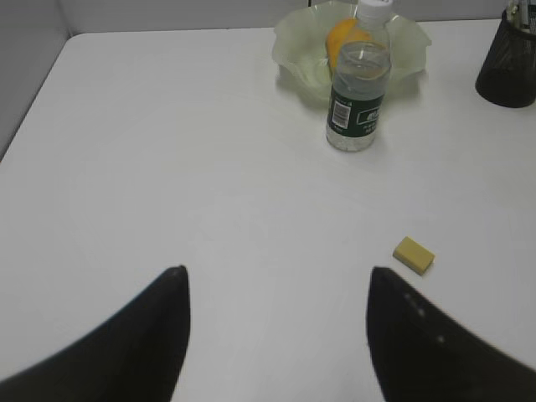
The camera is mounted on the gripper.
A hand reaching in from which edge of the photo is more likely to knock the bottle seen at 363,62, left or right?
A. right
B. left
A. right
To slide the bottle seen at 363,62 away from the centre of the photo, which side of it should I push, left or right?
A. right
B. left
B. left
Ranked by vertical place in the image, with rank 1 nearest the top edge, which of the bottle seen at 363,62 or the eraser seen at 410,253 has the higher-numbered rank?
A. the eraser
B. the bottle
A. the eraser
